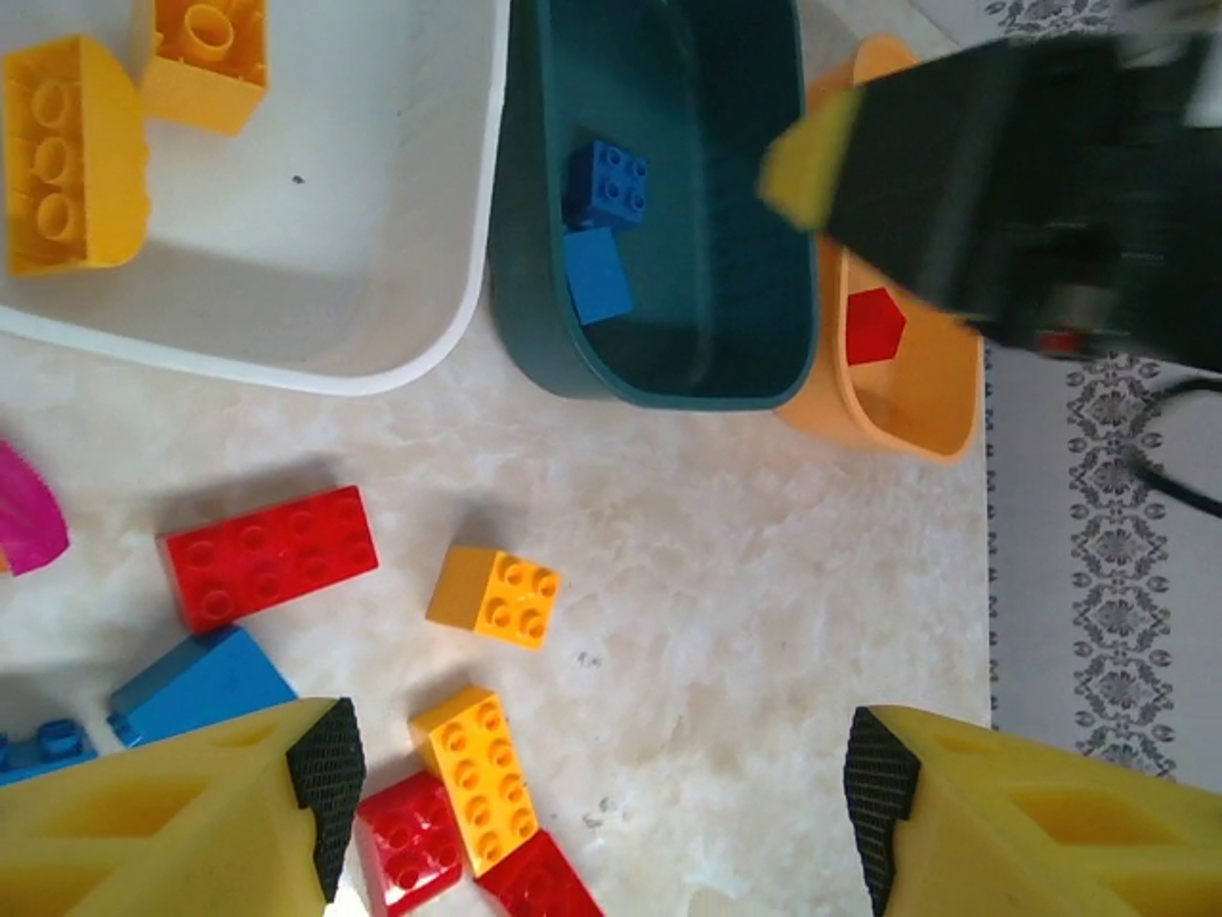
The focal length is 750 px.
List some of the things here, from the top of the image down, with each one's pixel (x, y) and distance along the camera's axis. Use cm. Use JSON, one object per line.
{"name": "orange toy brick", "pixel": [199, 63], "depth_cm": 22.1}
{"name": "orange toy brick", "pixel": [75, 148], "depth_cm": 20.7}
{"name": "blue toy brick", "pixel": [606, 182], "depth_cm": 34.4}
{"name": "white plastic bin", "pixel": [337, 243], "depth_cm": 28.4}
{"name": "blue toy brick", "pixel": [598, 287], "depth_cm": 32.5}
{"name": "dark green plastic bin", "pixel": [724, 318], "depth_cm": 40.8}
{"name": "orange plastic bin", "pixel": [925, 404], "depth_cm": 50.3}
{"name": "red toy brick", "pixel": [228, 572], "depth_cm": 23.9}
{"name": "orange toy brick", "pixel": [484, 591], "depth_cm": 27.7}
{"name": "blue toy brick", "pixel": [214, 677], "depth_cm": 22.3}
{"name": "orange toy brick", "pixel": [466, 742], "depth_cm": 28.7}
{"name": "blue toy brick", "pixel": [62, 744], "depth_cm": 20.2}
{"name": "red toy brick", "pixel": [411, 843], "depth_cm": 27.4}

